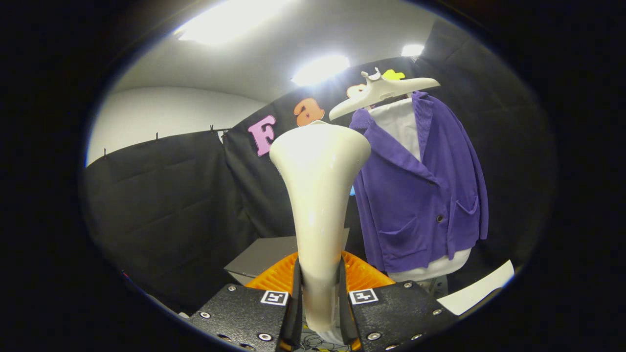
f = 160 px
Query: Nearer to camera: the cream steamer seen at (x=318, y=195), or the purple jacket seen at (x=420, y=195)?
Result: The cream steamer is closest.
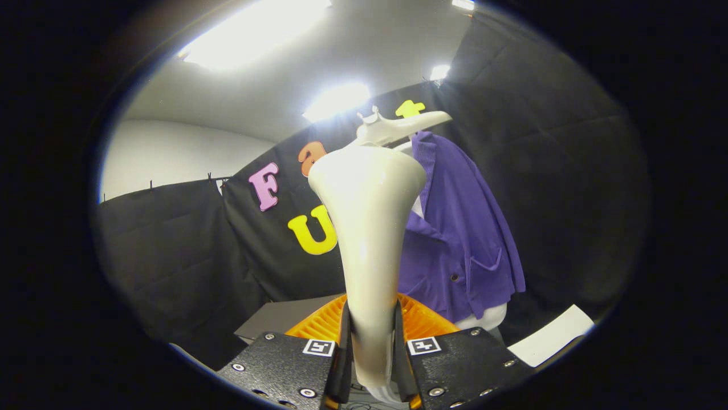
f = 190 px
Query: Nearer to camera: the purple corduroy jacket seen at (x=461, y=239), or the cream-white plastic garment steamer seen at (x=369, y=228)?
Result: The cream-white plastic garment steamer is closest.
